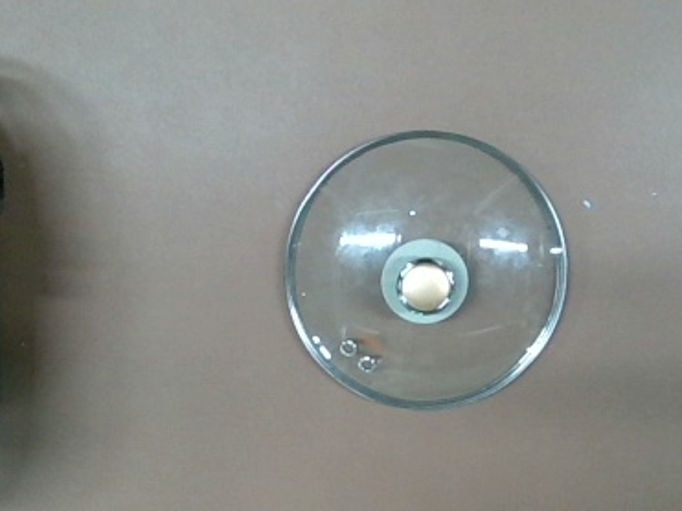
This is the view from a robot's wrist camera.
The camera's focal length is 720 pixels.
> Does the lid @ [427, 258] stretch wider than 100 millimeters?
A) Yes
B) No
A
